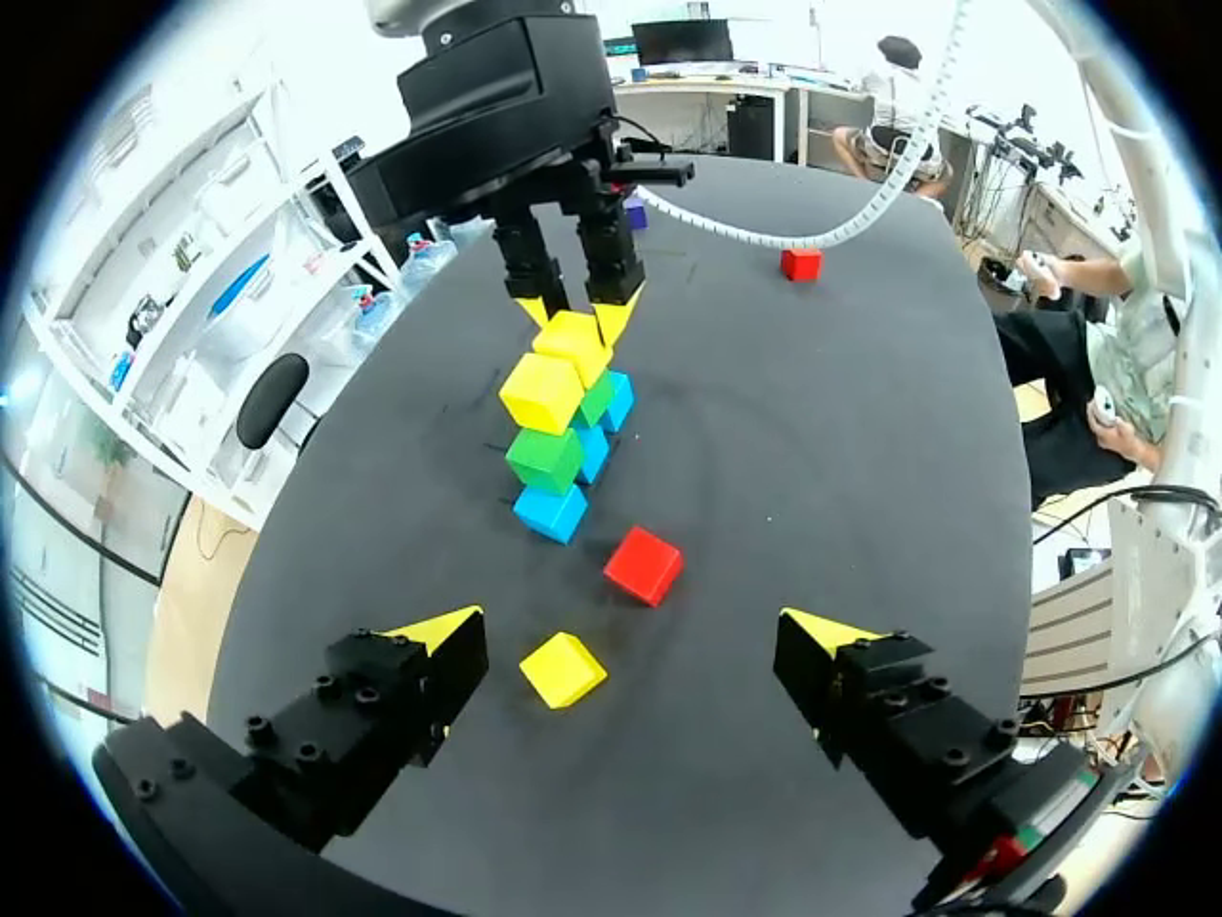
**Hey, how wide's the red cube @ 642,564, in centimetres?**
3 centimetres.

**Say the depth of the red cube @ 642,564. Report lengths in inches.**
8 inches.

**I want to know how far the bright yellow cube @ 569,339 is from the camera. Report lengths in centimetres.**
21 centimetres.

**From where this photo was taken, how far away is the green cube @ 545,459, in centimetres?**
21 centimetres.

